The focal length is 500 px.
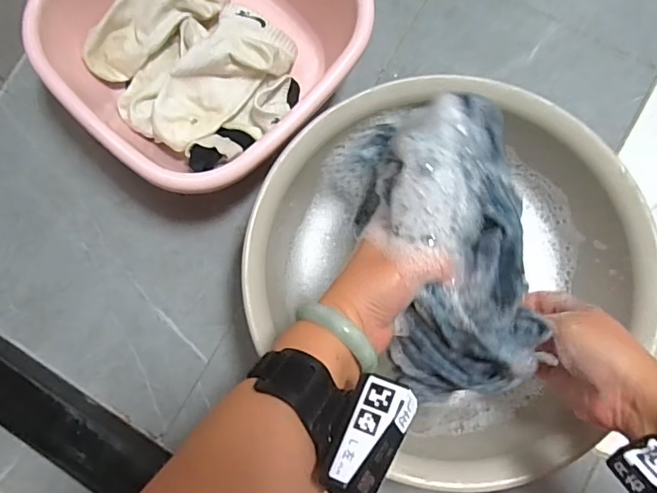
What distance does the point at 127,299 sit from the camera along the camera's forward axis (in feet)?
1.84

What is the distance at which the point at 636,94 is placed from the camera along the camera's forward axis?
59.3 cm

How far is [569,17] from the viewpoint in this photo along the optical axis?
603mm

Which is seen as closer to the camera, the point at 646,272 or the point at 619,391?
the point at 619,391

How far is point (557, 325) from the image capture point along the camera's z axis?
39.6cm

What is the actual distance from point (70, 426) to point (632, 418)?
487 mm

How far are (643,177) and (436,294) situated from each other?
0.38 meters

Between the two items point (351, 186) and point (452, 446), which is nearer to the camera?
point (452, 446)

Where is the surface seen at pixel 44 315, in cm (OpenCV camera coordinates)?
(-32.2, 7.8, 55.1)

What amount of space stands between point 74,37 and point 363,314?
444 mm

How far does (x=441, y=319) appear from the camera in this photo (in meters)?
0.35

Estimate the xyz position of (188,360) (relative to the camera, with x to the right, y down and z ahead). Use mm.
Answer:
(-155, 125, 549)

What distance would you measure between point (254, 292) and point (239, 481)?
204 mm

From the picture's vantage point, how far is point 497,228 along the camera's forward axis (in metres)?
0.34

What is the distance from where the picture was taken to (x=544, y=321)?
0.40m

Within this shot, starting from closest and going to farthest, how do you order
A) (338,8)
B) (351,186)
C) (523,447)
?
(523,447) < (351,186) < (338,8)

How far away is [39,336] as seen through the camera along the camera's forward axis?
1.798ft

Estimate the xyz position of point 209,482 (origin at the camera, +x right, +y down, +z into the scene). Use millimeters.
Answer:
(-60, 118, 253)

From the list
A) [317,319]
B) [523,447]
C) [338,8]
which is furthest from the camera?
[338,8]

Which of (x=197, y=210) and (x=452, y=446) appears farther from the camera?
(x=197, y=210)

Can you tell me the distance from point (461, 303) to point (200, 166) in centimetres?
31.5

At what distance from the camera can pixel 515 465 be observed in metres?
0.43

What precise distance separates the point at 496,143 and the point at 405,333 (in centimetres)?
15.0
